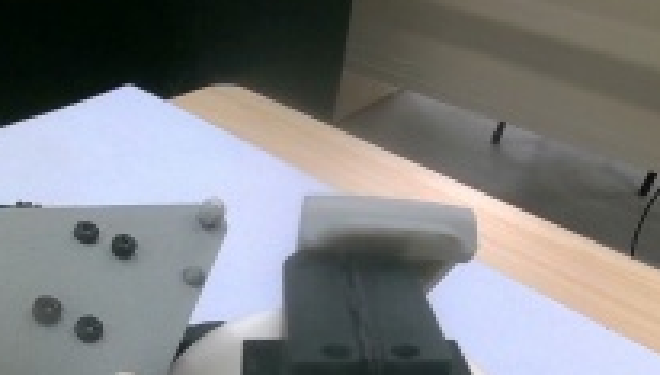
3D distance between the spot at pixel (200, 46) and the spot at pixel (222, 315) ... 81cm
farther from viewpoint the spot at pixel (289, 72) vs the spot at pixel (411, 155) ... The spot at pixel (411, 155)
additional distance the spot at pixel (200, 46) beyond the spot at pixel (110, 100) ... 55cm
distance the spot at pixel (642, 187) to the spot at pixel (110, 100) ... 169cm
distance from camera to the spot at pixel (642, 187) ... 190cm
depth at the spot at pixel (222, 315) ... 33cm
the spot at pixel (469, 347) distance from the spot at pixel (289, 72) ... 104cm
